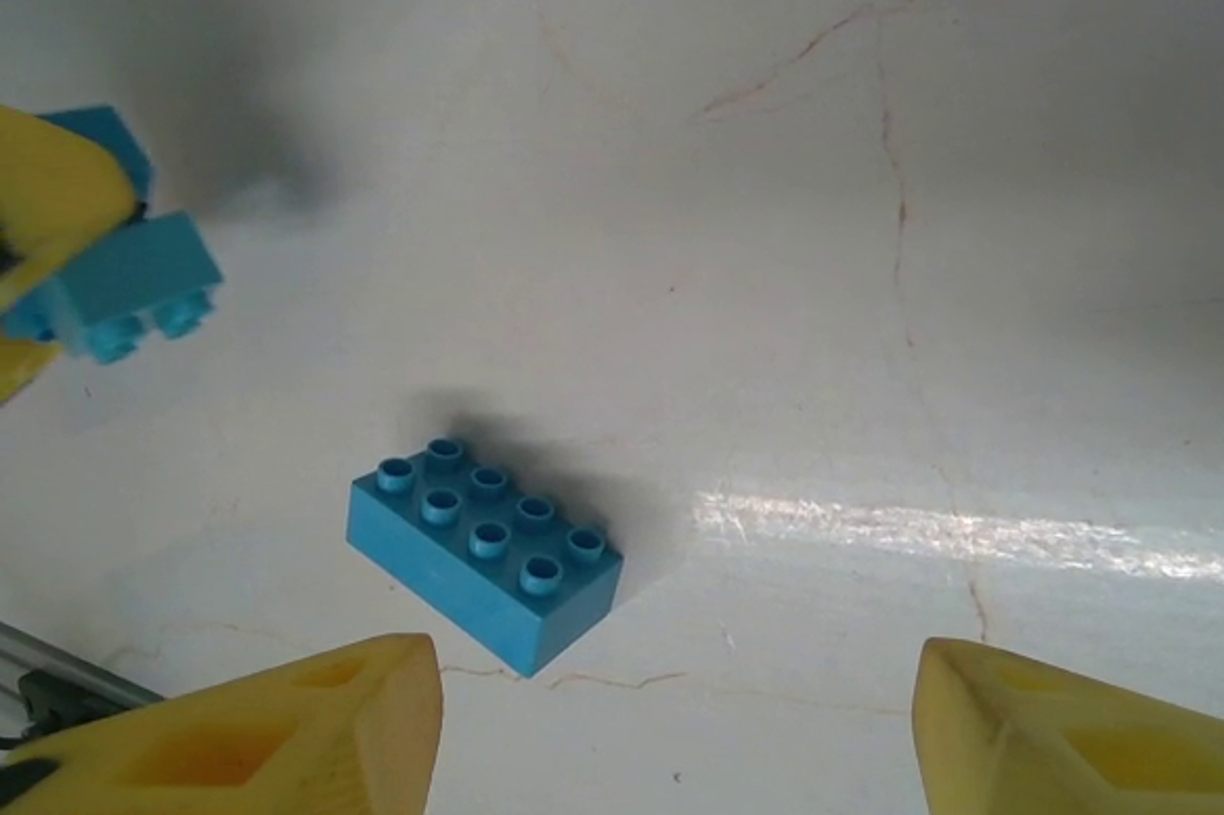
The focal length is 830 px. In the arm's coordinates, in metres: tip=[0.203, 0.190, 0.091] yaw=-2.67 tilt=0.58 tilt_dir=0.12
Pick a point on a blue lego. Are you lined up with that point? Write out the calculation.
Blue lego: pixel (483, 549)
Going straight down, the gripper lands at: (893, 462)
Offset right in the picture ≈ -0.085 m
Offset up in the picture ≈ -0.030 m
Picture right, in the arm's axes = (cos(yaw), sin(yaw)) = (cos(-2.67), sin(-2.67)) = (-0.891, -0.454)
Picture up, in the arm's axes = (-sin(yaw), cos(yaw)) = (0.454, -0.891)
Move = offset right * picture right + offset up * picture up = -0.085 * (-0.891, -0.454) + (-0.030) * (0.454, -0.891) = (0.062, 0.065) m
Target = tip + move = (0.203, 0.190) + (0.062, 0.065) = (0.265, 0.255) m
Length of the move = sqrt(0.062^2 + 0.065^2) = 0.090 m
Lined up (within 0.02 m)? 0.090 >= 0.02, so no
